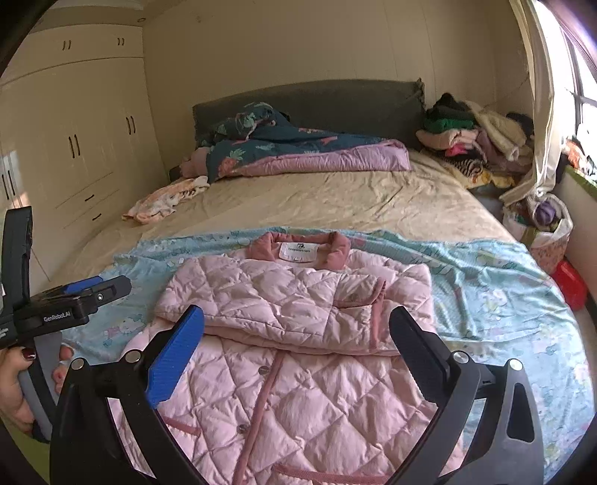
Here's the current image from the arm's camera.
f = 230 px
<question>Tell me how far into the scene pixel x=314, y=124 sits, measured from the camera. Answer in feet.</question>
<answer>5.6</answer>
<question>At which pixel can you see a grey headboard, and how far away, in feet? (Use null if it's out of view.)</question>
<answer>x=336, y=105, 5.3 ft</answer>
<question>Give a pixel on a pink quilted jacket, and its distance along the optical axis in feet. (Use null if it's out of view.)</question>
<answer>x=299, y=354, 1.0 ft</answer>
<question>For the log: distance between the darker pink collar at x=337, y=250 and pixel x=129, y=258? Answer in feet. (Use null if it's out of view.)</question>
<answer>2.2</answer>
